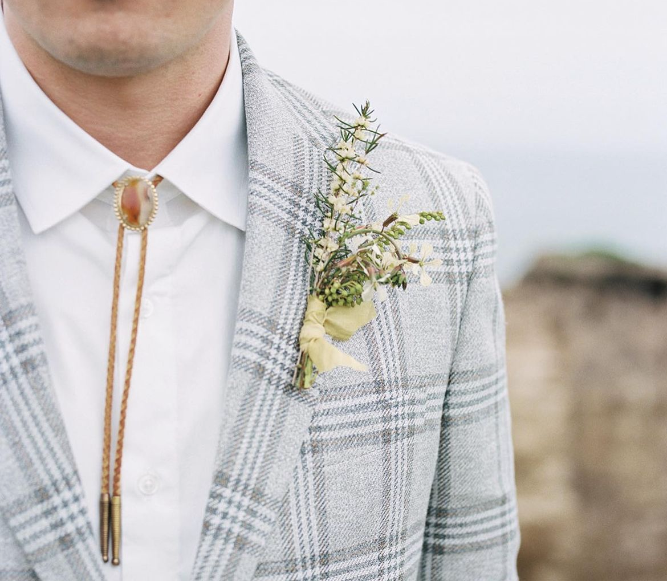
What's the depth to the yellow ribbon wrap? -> roughly 84.5 centimeters
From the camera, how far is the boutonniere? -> roughly 86.9 centimeters
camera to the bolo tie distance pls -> roughly 82.2 centimeters
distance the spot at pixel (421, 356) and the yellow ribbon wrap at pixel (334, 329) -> roughly 7.8 centimeters
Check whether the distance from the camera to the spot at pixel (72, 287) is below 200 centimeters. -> yes
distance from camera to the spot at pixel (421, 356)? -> roughly 89.2 centimeters
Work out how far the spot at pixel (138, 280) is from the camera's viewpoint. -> roughly 82.1 centimeters
